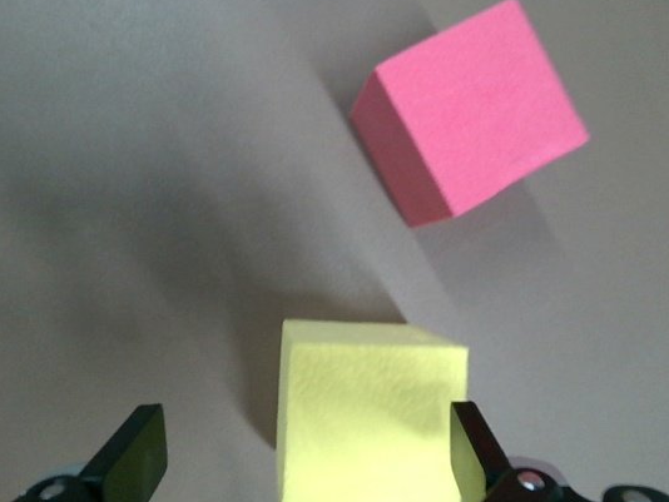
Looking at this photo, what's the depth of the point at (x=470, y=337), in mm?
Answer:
Approx. 226 mm.
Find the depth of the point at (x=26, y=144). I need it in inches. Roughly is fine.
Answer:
Approx. 8 in.
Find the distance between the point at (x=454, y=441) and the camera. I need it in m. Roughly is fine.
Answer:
Approx. 0.15 m.
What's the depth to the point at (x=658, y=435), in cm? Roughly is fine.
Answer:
Approx. 24 cm.
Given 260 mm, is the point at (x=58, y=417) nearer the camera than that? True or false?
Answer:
True.
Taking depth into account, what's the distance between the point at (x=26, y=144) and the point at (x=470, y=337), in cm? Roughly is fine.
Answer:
Approx. 21 cm.
